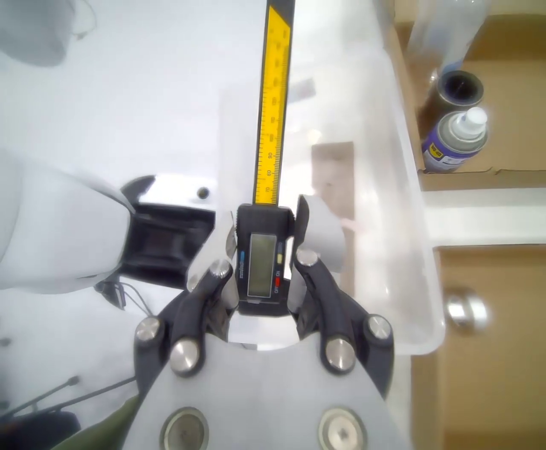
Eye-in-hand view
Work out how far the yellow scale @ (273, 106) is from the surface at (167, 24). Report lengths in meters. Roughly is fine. Roughly 2.25 meters.
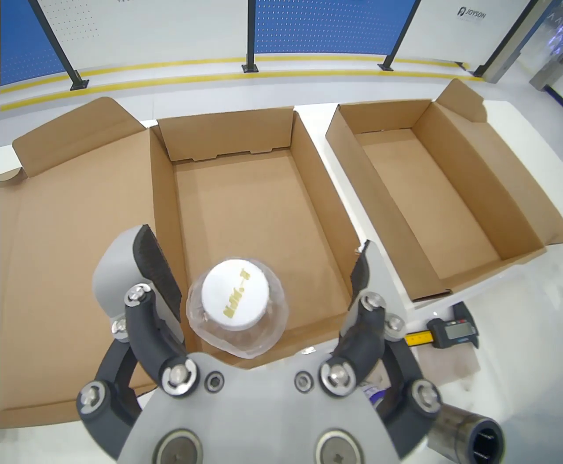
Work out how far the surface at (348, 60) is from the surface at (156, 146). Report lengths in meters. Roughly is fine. Roughly 2.69 meters.
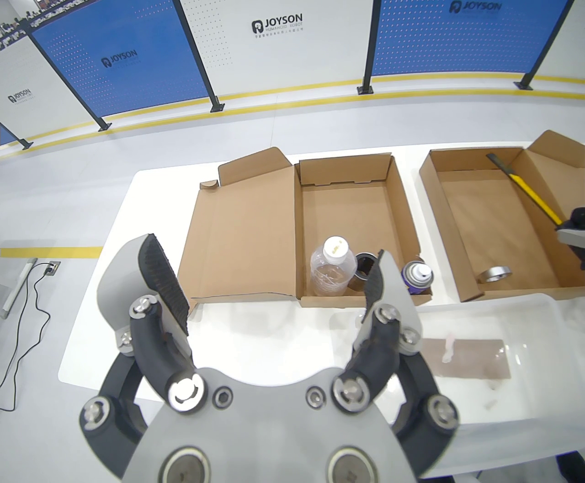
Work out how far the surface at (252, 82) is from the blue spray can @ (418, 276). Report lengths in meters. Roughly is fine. Roughly 2.45 meters.
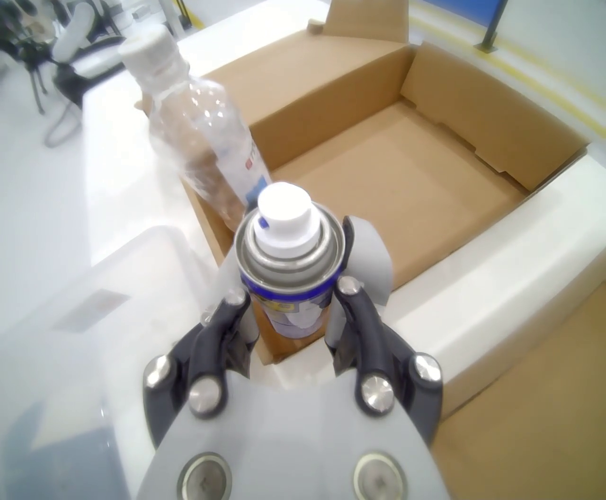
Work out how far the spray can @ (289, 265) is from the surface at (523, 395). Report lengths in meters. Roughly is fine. Roughly 0.23 meters.
